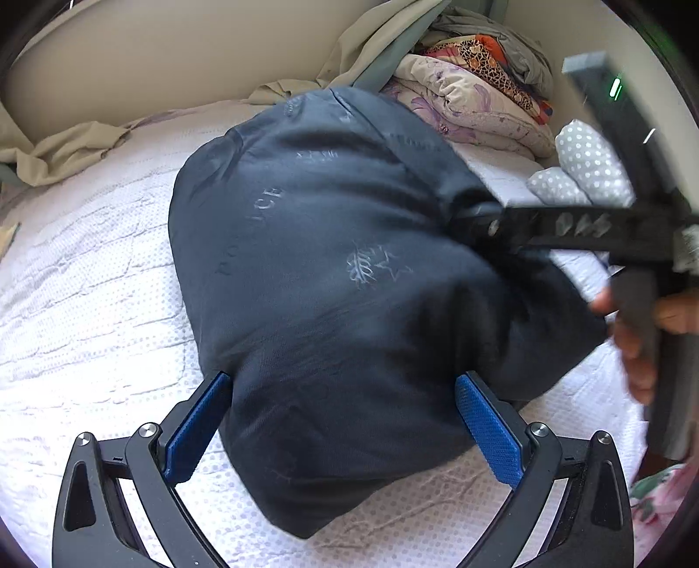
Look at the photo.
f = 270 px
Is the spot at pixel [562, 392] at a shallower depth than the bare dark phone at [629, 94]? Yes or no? I can't see the bare dark phone here.
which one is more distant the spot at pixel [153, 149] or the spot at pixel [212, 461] The spot at pixel [153, 149]
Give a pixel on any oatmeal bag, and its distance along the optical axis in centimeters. I'd need a view that shows the oatmeal bag, and this one doesn't.
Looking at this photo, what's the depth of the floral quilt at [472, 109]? 43.5 cm
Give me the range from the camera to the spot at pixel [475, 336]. 12.8 cm
